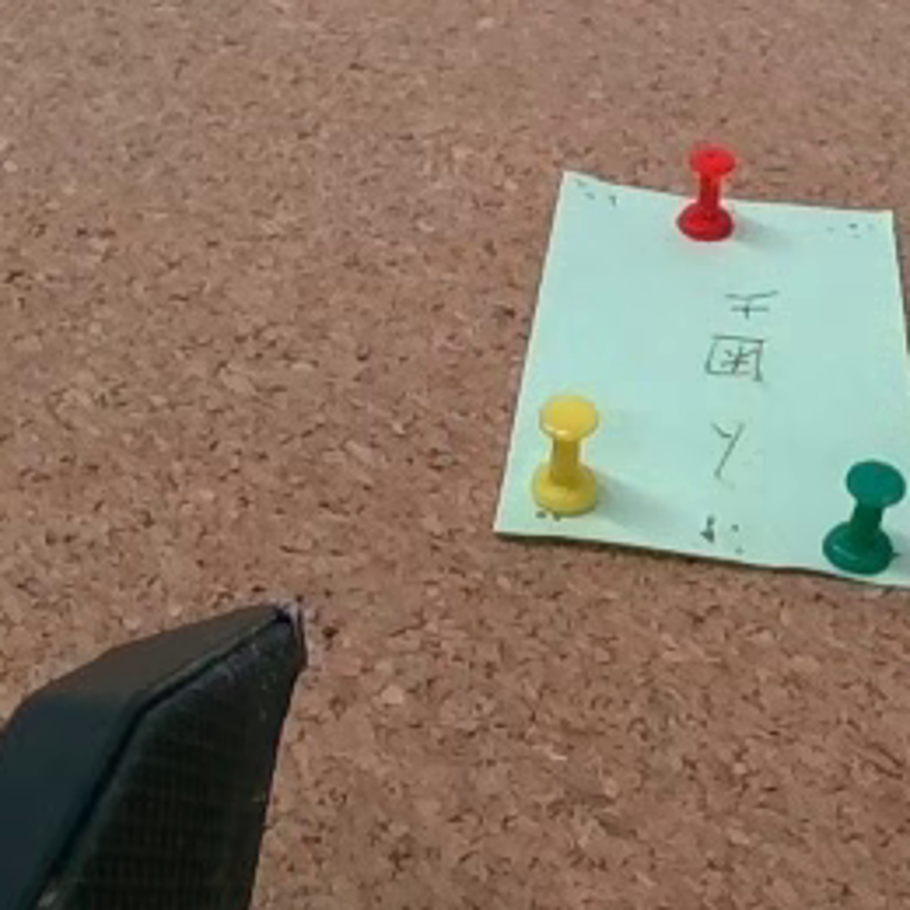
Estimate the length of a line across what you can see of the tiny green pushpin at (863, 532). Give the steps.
Actual span ≈ 1.3 cm
Opposite edges: (850, 572), (887, 467)
Span in the image = √((887 - 850)² + (572 - 467)²) = 111 px
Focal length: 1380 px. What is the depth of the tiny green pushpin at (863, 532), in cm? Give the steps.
Distance from the camera = focal length × actual span / span in the image = 1380 × 1.3 / 111 = 16.2 cm
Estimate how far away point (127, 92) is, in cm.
21.2
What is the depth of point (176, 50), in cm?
22.2
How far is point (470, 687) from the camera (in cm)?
14.0
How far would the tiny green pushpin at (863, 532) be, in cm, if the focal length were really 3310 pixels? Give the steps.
Distance from the camera = focal length × actual span / span in the image = 3310 × 1.3 / 111 = 38.8 cm
